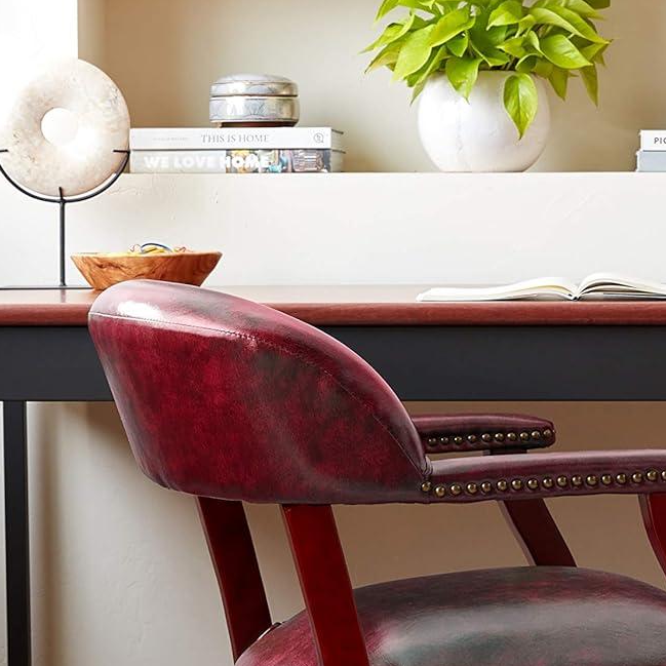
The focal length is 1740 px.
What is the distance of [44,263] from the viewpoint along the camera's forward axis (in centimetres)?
271

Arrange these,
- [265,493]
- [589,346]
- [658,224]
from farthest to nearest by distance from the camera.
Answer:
[658,224] → [589,346] → [265,493]

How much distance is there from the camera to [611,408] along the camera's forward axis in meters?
2.68

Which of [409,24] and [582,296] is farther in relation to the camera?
[409,24]

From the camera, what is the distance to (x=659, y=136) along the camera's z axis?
2622 millimetres

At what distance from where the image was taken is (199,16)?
2867 mm

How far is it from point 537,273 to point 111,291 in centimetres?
103

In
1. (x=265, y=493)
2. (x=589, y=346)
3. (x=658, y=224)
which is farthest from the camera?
(x=658, y=224)

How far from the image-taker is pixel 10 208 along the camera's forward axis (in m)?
2.72

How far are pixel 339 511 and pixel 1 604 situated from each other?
21.6 inches

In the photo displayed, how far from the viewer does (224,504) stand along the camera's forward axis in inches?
76.5

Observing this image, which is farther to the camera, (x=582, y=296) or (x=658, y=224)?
(x=658, y=224)

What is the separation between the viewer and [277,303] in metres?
2.12

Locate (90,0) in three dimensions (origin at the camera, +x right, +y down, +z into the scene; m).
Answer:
(-0.37, -0.51, 2.76)

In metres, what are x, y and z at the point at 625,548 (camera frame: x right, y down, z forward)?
(0.46, 0.34, 2.68)

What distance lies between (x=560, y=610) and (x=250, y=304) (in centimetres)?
45

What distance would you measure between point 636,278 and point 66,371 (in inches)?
28.6

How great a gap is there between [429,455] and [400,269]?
62cm

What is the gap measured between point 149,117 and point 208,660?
878 mm

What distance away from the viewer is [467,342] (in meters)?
2.09

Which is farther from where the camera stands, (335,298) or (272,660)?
(335,298)

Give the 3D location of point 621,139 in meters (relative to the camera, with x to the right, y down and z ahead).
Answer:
(0.47, -0.31, 2.80)

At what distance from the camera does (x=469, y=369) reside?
209 cm
